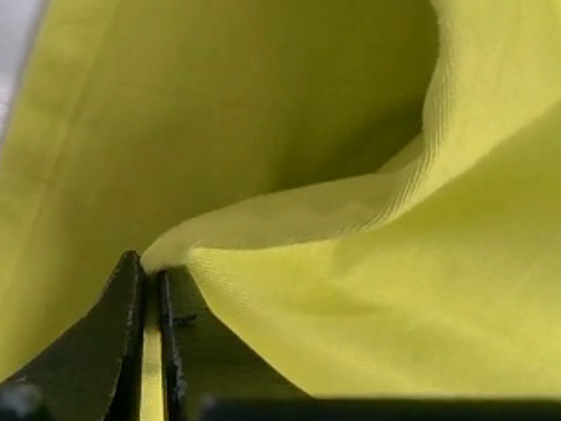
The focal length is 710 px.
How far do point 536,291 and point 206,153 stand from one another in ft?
0.312

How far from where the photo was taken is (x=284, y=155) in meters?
0.182

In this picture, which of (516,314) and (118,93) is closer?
(118,93)

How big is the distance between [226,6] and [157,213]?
0.183 feet

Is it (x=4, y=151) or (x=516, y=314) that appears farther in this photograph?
(x=516, y=314)

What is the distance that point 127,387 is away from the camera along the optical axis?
80 millimetres

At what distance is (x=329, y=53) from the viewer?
17.0cm

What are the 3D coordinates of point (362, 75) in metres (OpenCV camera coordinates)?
(0.019, -0.033, 0.175)

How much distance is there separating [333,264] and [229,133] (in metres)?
0.040

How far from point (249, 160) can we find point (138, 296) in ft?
0.228

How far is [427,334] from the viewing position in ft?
0.649

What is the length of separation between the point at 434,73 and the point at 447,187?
0.030 metres

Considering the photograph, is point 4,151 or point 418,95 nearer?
point 4,151

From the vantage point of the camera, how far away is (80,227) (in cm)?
17.6

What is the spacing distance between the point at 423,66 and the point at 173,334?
0.109 metres

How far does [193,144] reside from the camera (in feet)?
0.567

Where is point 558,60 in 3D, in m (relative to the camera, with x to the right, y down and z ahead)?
(0.066, -0.036, 0.182)

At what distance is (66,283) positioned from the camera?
184 mm

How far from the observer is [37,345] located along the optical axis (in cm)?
19.3

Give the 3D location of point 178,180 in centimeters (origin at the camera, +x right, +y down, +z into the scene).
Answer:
(-2.6, -0.8, 17.7)

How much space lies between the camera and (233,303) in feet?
0.555
